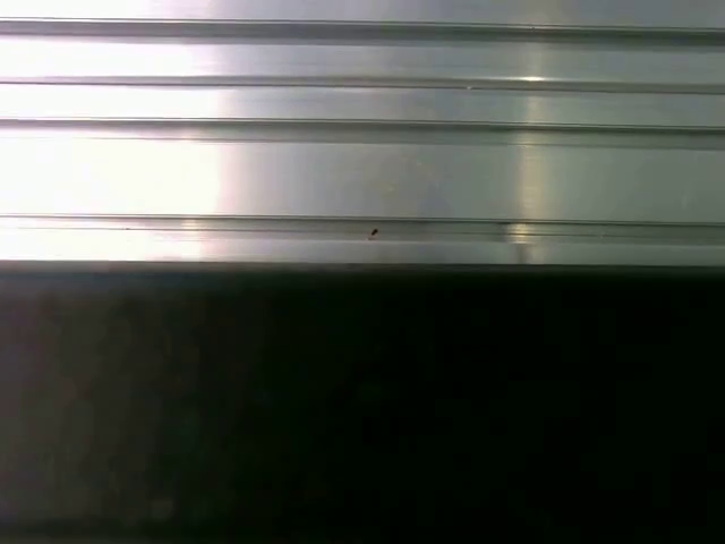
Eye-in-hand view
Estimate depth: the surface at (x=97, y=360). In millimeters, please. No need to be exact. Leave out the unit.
171
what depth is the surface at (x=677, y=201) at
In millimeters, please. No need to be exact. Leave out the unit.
184
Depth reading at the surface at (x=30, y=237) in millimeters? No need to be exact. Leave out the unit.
188
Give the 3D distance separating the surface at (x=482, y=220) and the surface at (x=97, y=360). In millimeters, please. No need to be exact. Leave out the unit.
162
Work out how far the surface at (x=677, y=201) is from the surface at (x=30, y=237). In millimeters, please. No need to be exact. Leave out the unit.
272
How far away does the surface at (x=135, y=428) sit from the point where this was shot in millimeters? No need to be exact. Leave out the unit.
173
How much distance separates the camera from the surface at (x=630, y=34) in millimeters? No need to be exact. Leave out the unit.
175
